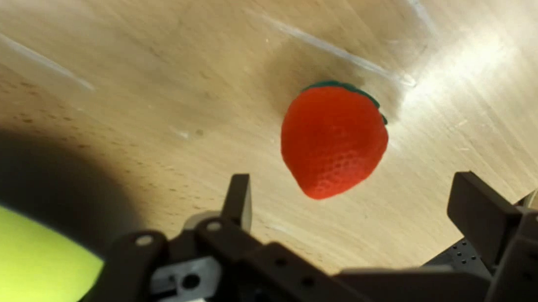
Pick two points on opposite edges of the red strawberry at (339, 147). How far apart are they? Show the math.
Actual size ≈ 4.7 cm
Opposite edges: (303, 90), (361, 181)
Size in the image = √((361 − 303)² + (181 − 90)²) = 108 px
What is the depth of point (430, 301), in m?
0.083
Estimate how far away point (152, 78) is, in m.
0.169
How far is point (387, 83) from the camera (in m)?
0.178
